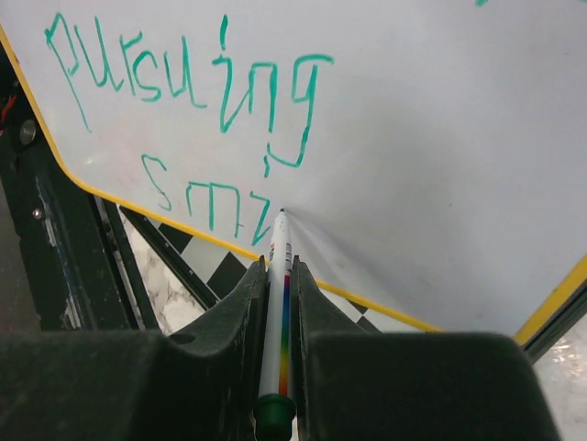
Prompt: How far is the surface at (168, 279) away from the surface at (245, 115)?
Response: 208 millimeters

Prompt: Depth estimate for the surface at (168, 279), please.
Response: 335 millimeters

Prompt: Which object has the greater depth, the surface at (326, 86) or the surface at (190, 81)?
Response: The surface at (190, 81)

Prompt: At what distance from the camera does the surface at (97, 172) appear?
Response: 276 millimeters

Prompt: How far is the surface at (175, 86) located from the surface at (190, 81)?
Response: 12 millimeters

